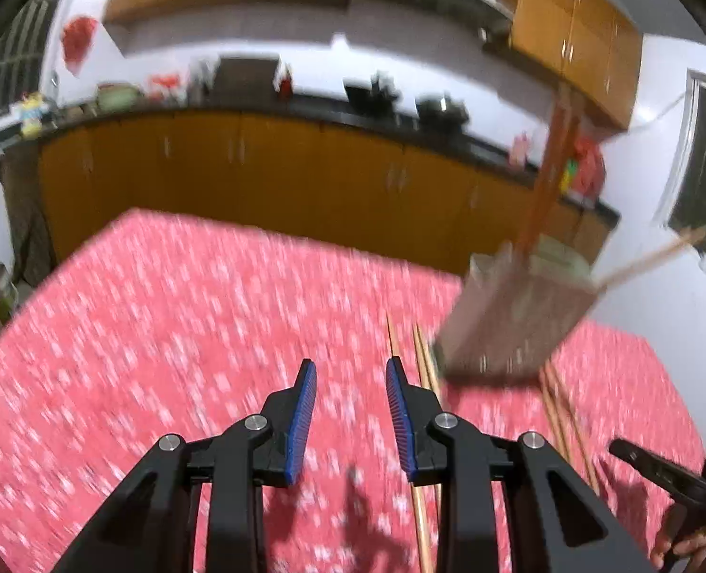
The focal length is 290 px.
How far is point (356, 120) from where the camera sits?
1147mm

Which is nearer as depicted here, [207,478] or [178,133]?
[207,478]

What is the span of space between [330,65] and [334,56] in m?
0.066

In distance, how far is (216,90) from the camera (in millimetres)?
1369

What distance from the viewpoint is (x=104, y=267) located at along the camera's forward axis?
0.268m

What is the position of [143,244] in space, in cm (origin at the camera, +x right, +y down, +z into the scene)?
(-28.7, -5.9, 32.3)

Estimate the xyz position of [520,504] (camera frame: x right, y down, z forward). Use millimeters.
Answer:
(43, 55, 50)

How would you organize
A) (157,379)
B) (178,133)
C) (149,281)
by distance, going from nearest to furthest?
(157,379)
(149,281)
(178,133)

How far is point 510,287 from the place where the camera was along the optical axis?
18.9 centimetres

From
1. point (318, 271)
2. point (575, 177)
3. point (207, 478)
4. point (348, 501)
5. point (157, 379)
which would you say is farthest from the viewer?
point (575, 177)

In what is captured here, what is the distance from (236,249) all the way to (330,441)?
27.1 cm

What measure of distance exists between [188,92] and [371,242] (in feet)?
5.001

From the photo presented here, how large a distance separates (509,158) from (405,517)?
2072mm

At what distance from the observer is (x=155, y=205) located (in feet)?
4.286

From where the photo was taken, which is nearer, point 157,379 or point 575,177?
point 157,379

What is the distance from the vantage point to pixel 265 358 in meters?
0.244

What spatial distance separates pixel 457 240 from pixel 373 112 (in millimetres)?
796

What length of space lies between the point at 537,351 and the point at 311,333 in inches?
8.87

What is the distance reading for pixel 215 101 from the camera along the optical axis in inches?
45.77

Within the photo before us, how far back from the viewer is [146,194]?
4.143 feet

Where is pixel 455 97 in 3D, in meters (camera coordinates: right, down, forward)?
(0.646, -1.200, 1.491)

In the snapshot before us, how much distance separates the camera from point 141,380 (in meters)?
0.185

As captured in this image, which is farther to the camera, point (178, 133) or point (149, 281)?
point (178, 133)
